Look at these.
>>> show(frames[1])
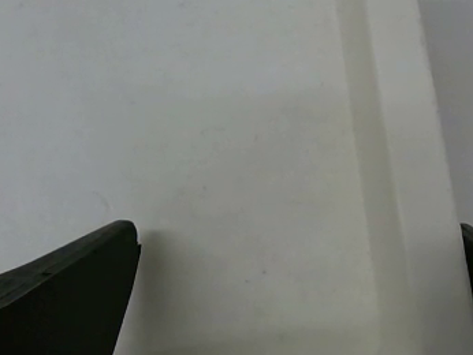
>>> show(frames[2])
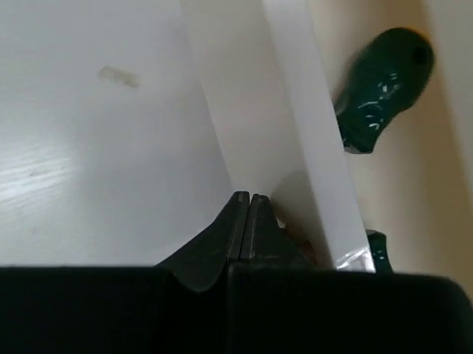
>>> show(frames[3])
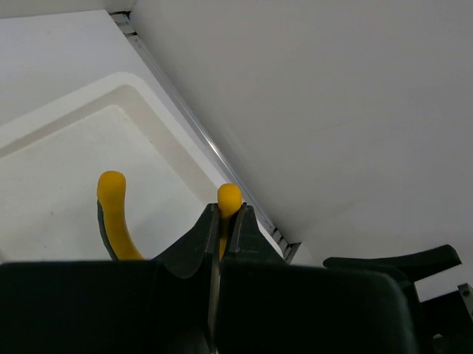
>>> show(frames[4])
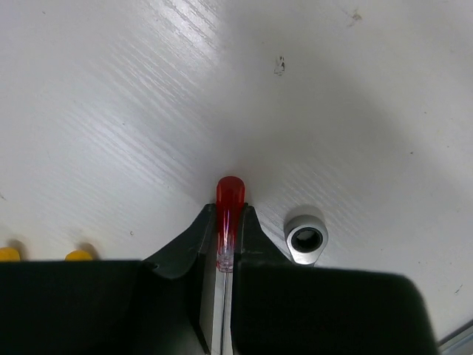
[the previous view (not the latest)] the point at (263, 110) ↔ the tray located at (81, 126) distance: 0.447 metres
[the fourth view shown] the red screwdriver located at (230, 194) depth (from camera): 0.140 metres
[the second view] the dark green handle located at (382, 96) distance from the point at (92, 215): 0.227 metres
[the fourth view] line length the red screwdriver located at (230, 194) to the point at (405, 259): 0.108 metres
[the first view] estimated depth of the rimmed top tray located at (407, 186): 0.126 metres
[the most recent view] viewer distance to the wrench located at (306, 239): 0.156 metres
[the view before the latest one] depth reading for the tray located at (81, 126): 0.266 metres
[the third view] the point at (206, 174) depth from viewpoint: 0.299 metres
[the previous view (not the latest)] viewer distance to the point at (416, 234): 0.605 metres
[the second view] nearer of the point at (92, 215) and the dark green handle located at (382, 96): the dark green handle located at (382, 96)
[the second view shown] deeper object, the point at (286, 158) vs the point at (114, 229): the point at (114, 229)
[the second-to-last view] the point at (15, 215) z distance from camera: 0.211 metres
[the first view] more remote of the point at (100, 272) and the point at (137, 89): the point at (137, 89)
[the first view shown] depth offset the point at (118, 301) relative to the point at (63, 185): -0.024 metres
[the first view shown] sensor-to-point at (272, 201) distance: 0.160 metres
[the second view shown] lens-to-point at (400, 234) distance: 0.217 metres
